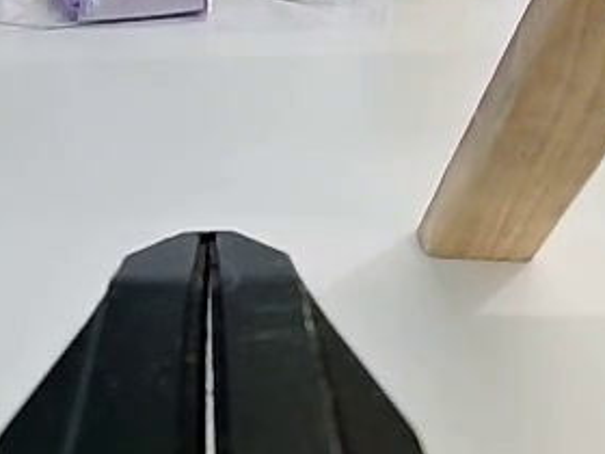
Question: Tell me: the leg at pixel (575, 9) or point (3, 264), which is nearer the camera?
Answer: The leg at pixel (575, 9)

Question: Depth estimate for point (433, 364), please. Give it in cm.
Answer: 19.6 centimeters

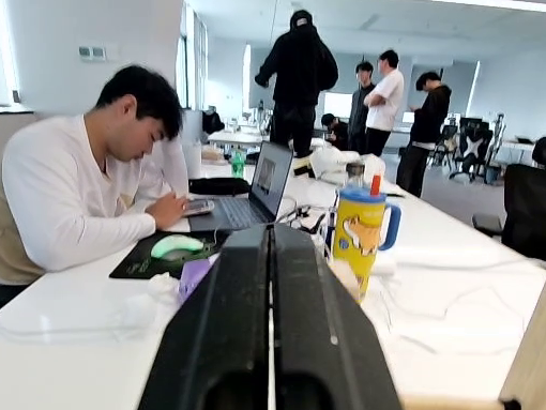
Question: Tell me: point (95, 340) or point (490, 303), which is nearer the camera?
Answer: Point (95, 340)

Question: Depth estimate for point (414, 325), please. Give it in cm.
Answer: 55.2 centimeters

